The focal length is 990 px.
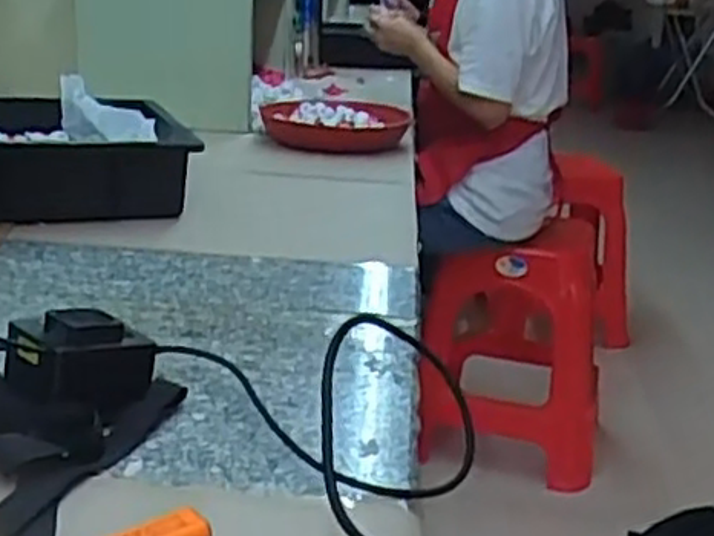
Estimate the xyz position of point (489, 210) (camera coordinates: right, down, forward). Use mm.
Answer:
(268, -116, 2019)

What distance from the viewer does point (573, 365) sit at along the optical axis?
2136 mm

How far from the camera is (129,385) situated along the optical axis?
2.156 feet

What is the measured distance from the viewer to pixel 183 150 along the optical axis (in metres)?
1.127

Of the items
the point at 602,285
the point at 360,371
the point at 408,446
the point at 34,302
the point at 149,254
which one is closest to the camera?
the point at 408,446

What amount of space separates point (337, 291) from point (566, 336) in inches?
49.08

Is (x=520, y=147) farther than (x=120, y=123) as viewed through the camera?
Yes

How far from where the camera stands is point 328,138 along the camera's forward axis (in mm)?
1580

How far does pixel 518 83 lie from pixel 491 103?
64 mm

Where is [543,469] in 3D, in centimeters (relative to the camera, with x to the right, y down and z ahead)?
(39.7, 43.0, 213.1)

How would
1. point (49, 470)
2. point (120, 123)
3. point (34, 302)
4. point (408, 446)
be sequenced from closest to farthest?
1. point (49, 470)
2. point (408, 446)
3. point (34, 302)
4. point (120, 123)

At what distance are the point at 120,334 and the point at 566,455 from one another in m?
1.632

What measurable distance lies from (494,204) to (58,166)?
1120 millimetres

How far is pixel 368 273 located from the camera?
1.016 meters

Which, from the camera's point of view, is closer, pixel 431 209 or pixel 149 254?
pixel 149 254

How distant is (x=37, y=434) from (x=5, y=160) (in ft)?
1.802

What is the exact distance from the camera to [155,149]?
3.653 feet

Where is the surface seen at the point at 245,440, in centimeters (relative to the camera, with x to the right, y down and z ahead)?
(-7.2, 11.2, 64.1)

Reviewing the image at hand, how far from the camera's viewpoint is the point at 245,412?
679 millimetres

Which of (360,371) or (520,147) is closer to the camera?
(360,371)

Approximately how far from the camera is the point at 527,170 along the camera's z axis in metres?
2.037

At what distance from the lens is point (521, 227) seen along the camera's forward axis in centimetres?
205.1

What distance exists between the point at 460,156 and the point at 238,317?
1.167 metres
